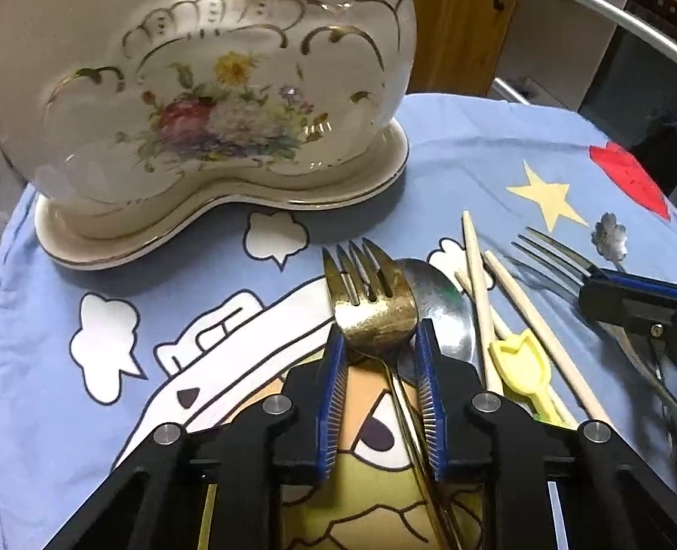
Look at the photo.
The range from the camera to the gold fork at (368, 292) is 129 mm.
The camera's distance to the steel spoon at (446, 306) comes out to 132 mm.
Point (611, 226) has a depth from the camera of 171 mm.
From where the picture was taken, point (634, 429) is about 110 mm away.
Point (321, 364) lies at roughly 102 mm from the camera.
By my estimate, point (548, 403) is 111 mm from the camera.
